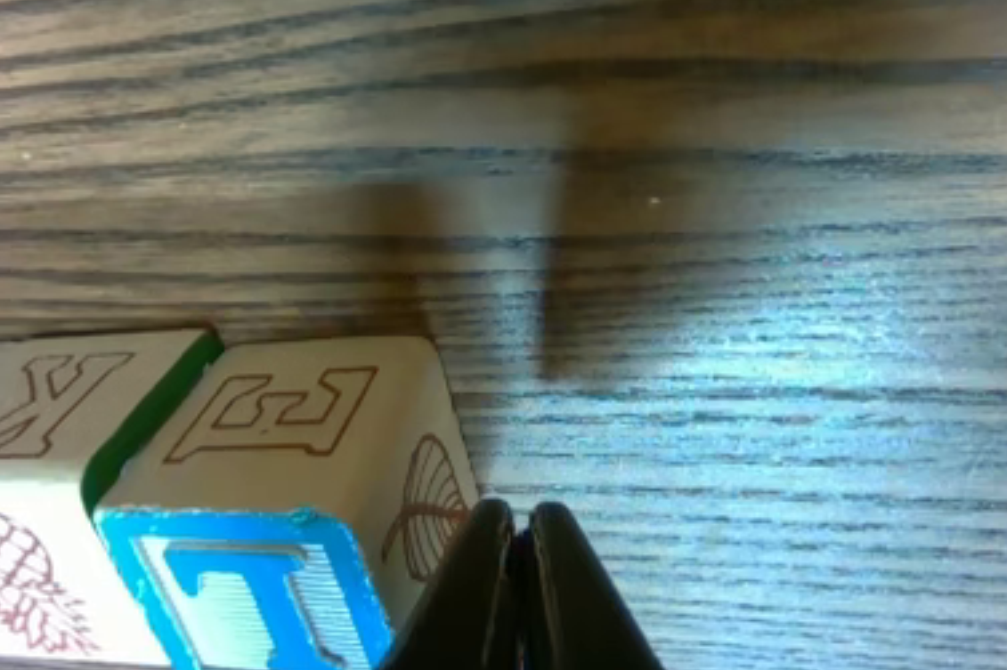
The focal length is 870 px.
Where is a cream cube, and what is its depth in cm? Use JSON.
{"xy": [289, 503], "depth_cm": 8.6}
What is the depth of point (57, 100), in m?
0.10
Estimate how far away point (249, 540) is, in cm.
8.7
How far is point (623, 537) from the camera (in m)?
0.12
